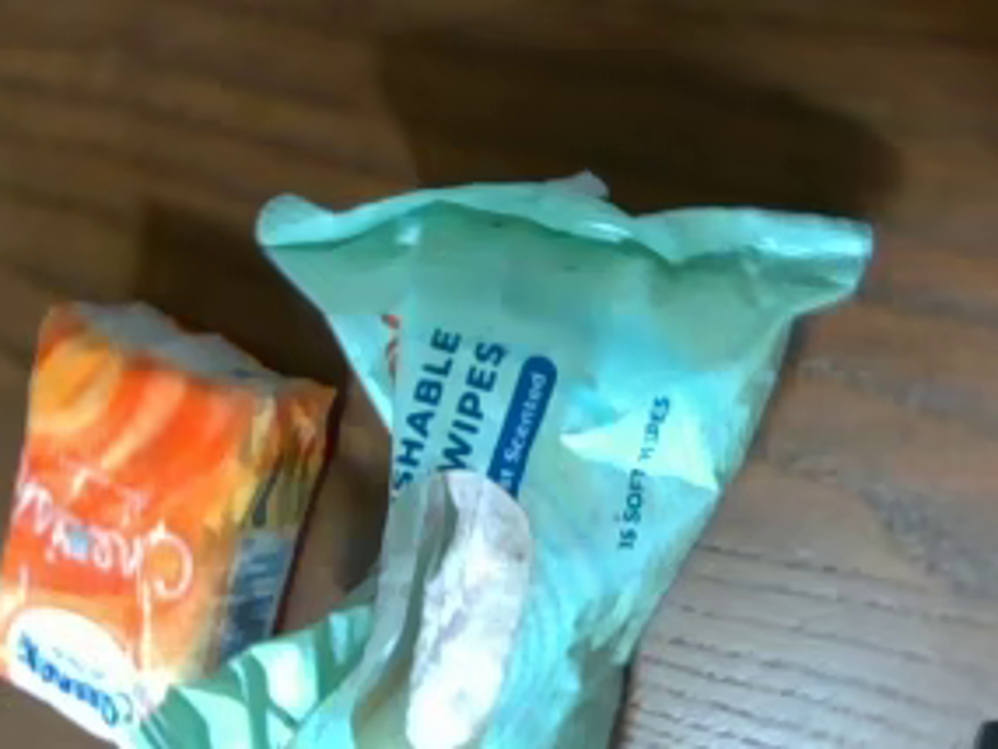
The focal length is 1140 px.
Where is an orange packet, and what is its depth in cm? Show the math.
Position in the image: (176, 439)
Edges: (113, 740), (194, 335)
Size in the image = √((194 − 113)² + (740 − 335)²) = 413 px
True size ≈ 7.3 cm
Distance from the camera = focal length × true size ÷ size in the image = 1140 × 7.3 ÷ 413 = 20.2 cm
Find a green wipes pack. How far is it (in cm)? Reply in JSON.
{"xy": [558, 323], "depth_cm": 14.9}
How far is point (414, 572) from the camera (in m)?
0.152
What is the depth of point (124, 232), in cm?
22.4
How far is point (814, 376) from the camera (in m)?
0.168
